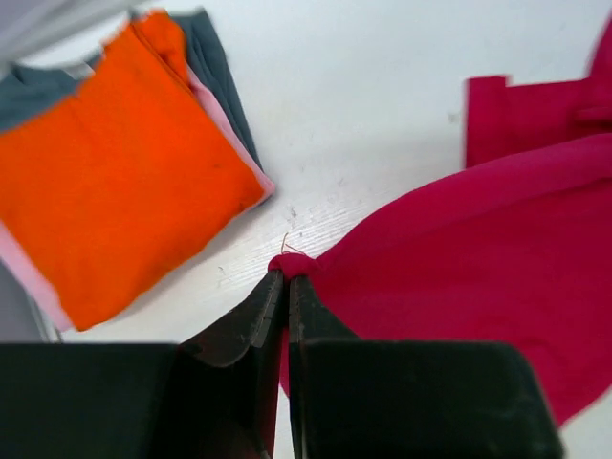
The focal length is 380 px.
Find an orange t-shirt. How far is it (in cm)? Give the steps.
Pixel: (120, 182)
Endpoints: (66, 97), (189, 257)
Apparent size = sqrt((189 - 66)^2 + (257 - 97)^2) = 202 px
Real size ≈ 18.5 cm
Distance from the camera = focal length * real size / apparent size = 380 * 18.5 / 202 = 34.8 cm
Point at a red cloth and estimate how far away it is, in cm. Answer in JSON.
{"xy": [530, 117], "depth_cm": 36.1}
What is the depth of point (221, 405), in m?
0.048
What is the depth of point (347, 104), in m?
0.390
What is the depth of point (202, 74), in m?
0.374
